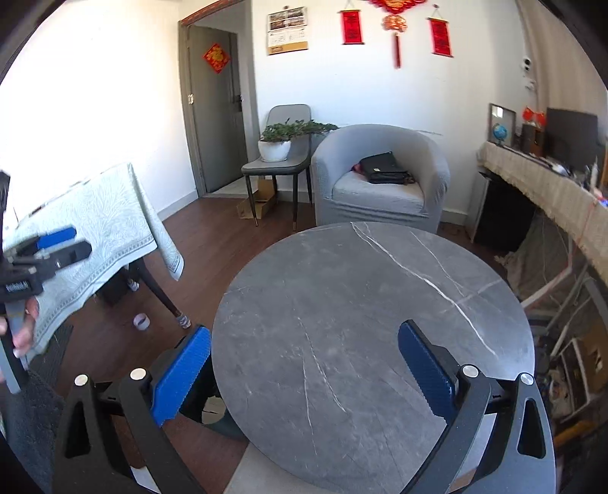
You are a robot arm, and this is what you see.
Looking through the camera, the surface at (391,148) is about 135.0 cm away.
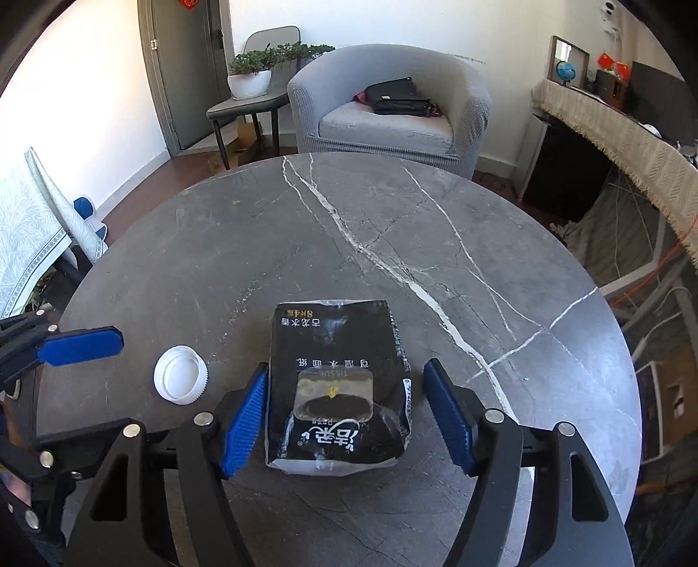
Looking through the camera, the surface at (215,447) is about 6.3 cm away.
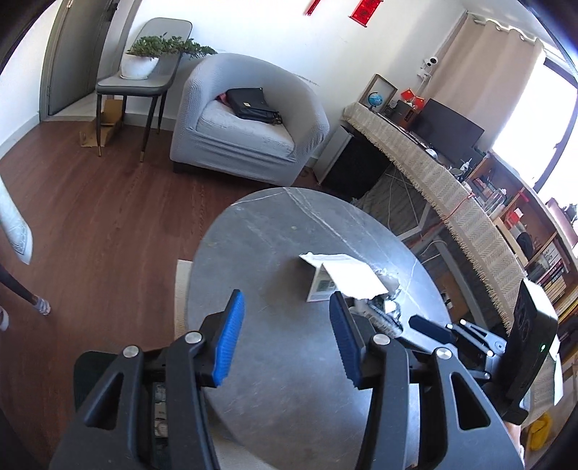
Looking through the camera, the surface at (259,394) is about 15.4 cm away.
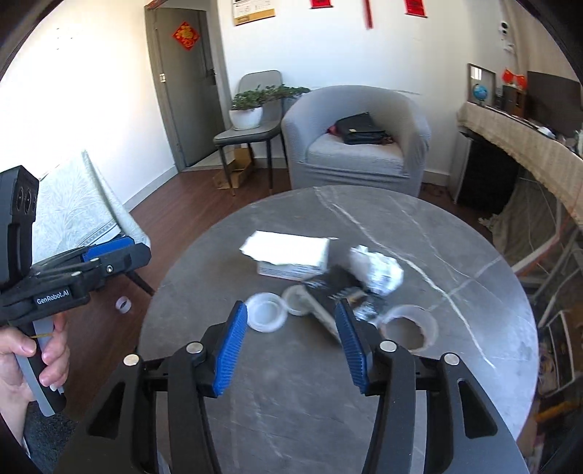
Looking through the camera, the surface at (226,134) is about 128.4 cm away.
